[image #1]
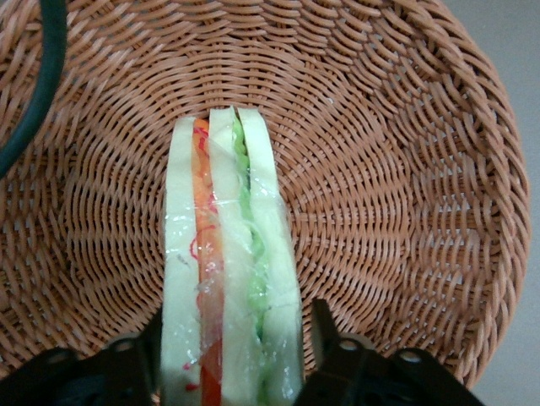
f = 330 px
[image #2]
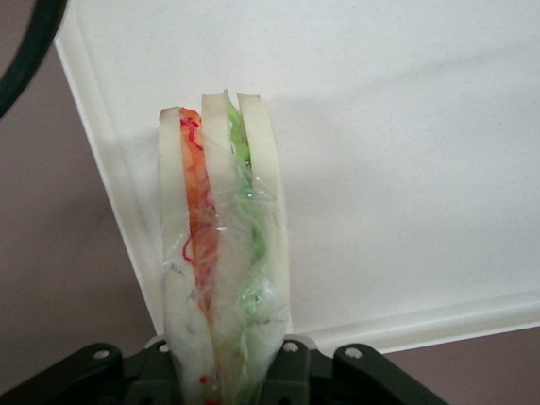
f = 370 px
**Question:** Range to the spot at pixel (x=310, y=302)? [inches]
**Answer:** That's 9.5 in.

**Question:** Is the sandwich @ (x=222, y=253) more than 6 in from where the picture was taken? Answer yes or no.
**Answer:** No

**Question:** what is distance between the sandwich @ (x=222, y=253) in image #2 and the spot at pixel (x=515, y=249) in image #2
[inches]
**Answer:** I get 8.0 in.

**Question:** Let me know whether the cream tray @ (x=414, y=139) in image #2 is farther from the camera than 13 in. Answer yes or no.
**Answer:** No

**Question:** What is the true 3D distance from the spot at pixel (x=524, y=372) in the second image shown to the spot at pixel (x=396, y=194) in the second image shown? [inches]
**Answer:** Around 6.3 in, point to point.

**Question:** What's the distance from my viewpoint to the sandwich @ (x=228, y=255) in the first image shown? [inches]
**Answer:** Its depth is about 5.2 in.

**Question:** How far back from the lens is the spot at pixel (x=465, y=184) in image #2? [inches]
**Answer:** Roughly 8.7 in.

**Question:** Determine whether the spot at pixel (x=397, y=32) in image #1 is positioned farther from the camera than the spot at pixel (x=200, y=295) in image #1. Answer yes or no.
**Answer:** Yes

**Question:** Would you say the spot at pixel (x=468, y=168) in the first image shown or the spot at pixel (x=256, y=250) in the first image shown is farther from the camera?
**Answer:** The spot at pixel (x=468, y=168) in the first image shown.

